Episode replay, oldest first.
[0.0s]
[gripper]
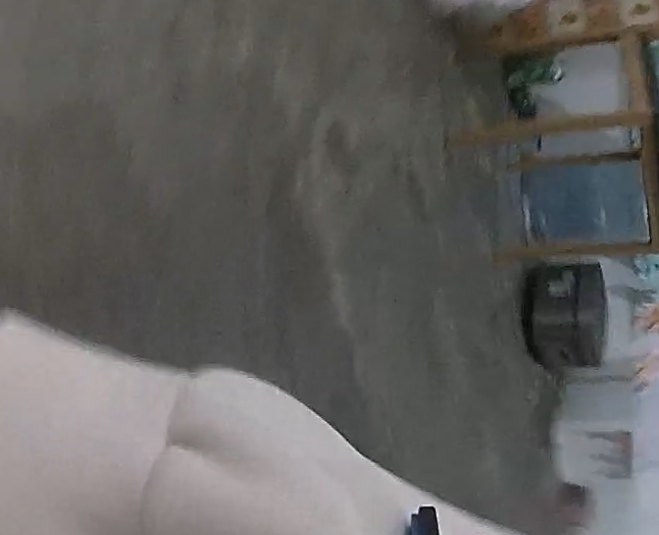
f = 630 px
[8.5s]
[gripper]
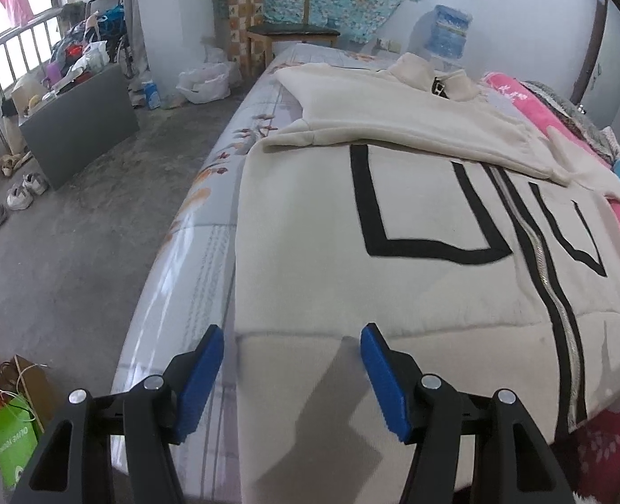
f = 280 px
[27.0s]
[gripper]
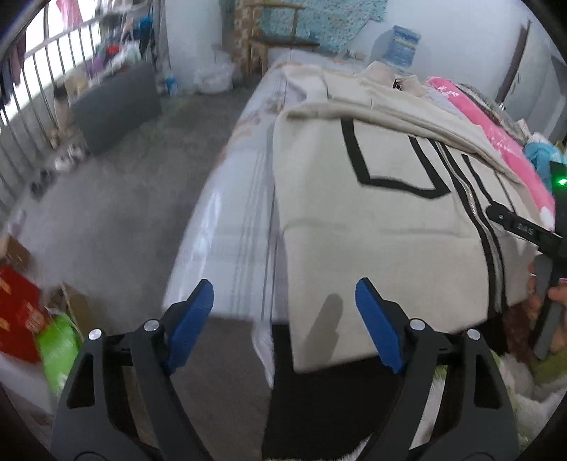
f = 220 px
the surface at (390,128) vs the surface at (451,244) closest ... The surface at (451,244).
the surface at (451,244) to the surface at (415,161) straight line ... 0.118 meters.
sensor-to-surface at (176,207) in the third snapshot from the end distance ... 0.540 meters.
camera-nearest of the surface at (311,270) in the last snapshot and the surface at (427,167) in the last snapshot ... The surface at (311,270) in the last snapshot.
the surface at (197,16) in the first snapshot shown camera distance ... 0.573 meters.
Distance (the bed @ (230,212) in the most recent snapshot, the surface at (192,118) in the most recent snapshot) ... 1.218 meters.
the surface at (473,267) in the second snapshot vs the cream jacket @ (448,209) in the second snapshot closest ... The surface at (473,267) in the second snapshot.
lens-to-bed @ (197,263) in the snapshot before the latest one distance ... 0.153 meters.
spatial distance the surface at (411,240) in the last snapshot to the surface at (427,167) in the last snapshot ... 0.130 meters.
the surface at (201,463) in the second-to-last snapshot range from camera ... 0.091 meters.
